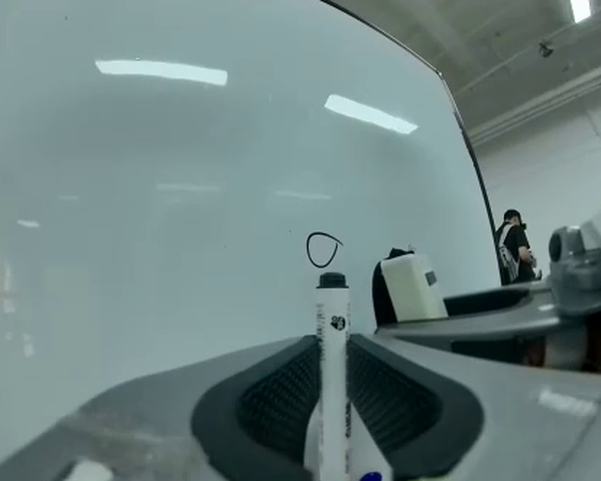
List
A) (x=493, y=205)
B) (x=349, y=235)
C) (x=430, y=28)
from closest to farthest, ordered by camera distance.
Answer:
(x=349, y=235) < (x=430, y=28) < (x=493, y=205)

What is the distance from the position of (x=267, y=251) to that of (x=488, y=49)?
11.018ft

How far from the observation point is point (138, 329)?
0.461 feet

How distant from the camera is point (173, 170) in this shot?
0.17 m

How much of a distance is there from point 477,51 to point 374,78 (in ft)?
9.75

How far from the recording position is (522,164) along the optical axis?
187.2cm

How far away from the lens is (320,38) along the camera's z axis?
0.863ft

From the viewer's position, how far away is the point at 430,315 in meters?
0.11

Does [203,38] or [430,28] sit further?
[430,28]

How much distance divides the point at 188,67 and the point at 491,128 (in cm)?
347.2

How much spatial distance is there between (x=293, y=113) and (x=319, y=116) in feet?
0.11

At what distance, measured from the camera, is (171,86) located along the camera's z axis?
16.8 centimetres

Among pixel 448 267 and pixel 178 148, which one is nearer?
pixel 178 148

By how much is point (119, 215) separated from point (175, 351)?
11.1 cm

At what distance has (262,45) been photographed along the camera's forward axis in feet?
0.71

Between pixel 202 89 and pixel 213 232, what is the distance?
146 millimetres

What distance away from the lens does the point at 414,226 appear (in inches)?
10.84

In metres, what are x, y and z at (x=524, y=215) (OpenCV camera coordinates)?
(2.761, -0.256, 1.897)

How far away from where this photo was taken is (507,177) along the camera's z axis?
2.05 m

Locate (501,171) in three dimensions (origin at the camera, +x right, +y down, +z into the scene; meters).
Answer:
(2.647, -0.869, 2.107)

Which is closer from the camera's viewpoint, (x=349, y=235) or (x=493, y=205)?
(x=349, y=235)

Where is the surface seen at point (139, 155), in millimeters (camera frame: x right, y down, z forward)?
(-135, -67, 154)

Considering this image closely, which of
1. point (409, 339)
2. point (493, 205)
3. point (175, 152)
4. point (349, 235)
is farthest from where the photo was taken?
point (493, 205)
